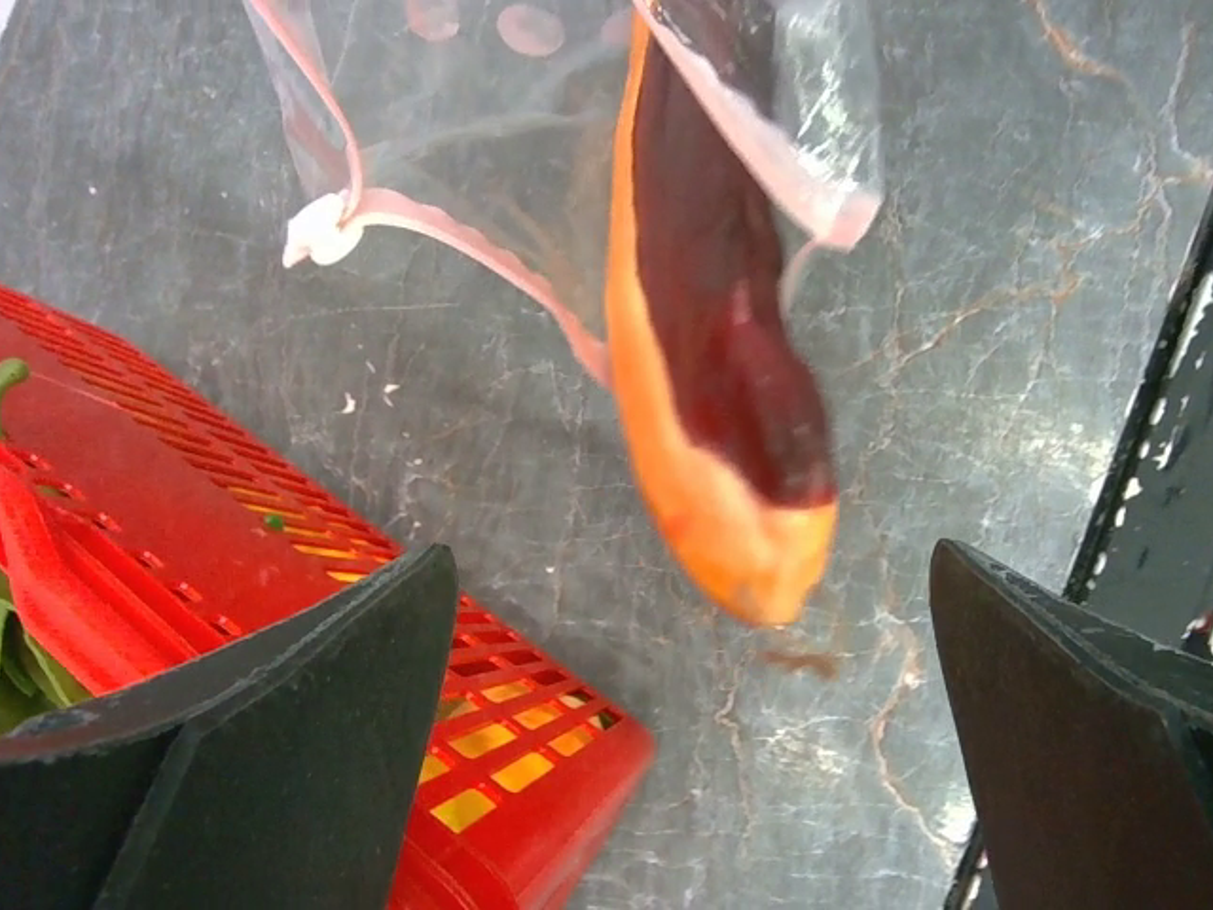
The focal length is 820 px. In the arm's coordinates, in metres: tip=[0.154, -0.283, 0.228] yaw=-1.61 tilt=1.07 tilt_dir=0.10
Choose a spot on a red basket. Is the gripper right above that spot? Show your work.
Red basket: pixel (165, 539)
Going straight down, the gripper lands at: (820, 582)
Gap right in the image ≈ -0.164 m
Gap up in the image ≈ 0.010 m
Image right, in the arm's axes = (cos(yaw), sin(yaw)) = (cos(-1.61), sin(-1.61)) = (-0.039, -0.999)
Image up, in the arm's axes = (-sin(yaw), cos(yaw)) = (0.999, -0.039)
Move = gap right × image right + gap up × image up = -0.164 × (-0.039, -0.999) + 0.010 × (0.999, -0.039) = (0.016, 0.163) m
New position = tip + move = (0.154, -0.283) + (0.016, 0.163) = (0.170, -0.120) m
Length of the move = √(0.016² + 0.163²) = 0.164 m
Lined up (within 0.02 m)? 0.164 ≥ 0.02, so no
